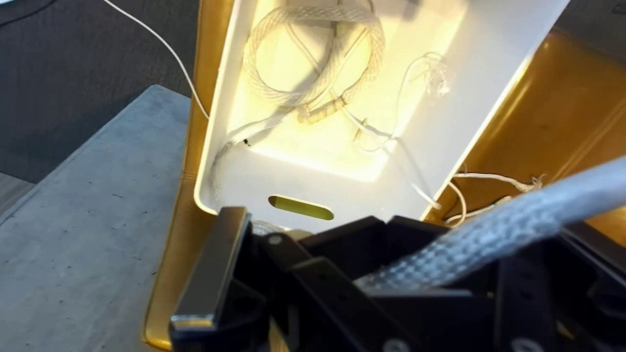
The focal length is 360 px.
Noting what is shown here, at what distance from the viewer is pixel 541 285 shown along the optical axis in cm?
8.8

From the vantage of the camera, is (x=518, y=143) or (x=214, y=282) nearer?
(x=214, y=282)

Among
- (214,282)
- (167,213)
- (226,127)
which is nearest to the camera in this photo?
(214,282)

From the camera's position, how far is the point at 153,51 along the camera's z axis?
1157 mm

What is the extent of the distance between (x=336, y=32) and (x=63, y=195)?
61.5 centimetres

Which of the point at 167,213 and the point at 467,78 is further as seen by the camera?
the point at 167,213

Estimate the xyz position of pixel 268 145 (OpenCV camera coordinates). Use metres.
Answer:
(-0.070, -0.048, 0.582)

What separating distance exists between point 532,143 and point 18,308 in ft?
2.742

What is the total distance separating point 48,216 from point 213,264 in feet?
2.365

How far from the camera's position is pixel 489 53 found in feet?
1.373

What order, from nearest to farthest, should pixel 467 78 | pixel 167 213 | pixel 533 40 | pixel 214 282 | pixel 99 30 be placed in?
pixel 214 282 < pixel 533 40 < pixel 467 78 < pixel 167 213 < pixel 99 30

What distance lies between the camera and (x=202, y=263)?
10.3 cm

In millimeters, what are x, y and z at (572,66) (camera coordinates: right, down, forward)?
(384, -162, 530)

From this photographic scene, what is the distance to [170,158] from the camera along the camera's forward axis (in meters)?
0.935

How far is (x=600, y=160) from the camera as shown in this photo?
0.614 m

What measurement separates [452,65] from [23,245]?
0.731 m

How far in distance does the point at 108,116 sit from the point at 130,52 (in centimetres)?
25.5

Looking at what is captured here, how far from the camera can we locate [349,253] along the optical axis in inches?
5.12

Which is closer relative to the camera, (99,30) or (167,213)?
(167,213)

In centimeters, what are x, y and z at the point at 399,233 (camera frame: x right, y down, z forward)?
(3.4, 2.2, 13.8)

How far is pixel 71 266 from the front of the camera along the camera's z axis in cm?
60.7

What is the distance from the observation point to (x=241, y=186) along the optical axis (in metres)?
0.509

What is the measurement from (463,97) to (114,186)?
714 mm
